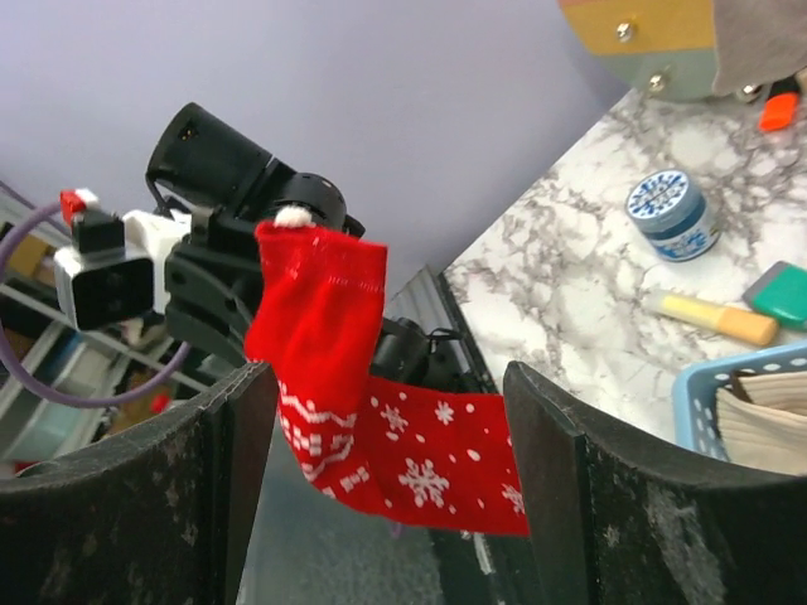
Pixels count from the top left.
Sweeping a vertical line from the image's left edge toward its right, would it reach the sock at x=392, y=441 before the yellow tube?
yes

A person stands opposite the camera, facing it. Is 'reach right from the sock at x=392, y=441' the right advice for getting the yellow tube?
no

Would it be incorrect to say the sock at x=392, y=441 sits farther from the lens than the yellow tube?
yes

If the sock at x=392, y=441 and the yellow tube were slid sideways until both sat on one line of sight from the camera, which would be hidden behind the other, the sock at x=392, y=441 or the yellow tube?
the yellow tube

